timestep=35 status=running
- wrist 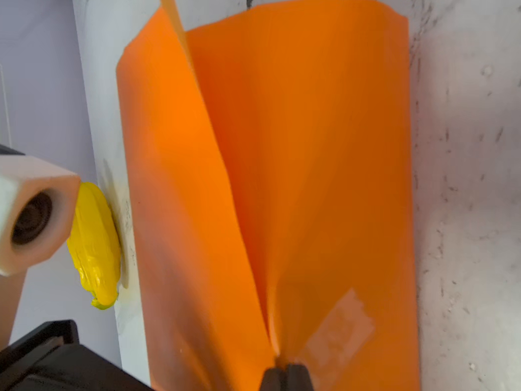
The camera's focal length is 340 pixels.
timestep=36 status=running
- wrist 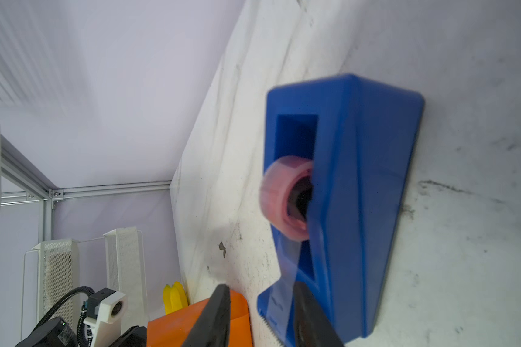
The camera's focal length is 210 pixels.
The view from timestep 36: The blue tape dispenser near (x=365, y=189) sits 7 centimetres from the gripper's fingertips.
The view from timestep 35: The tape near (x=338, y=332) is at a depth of 11 centimetres.
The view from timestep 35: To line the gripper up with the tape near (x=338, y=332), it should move 2 centimetres right and 0 centimetres up.
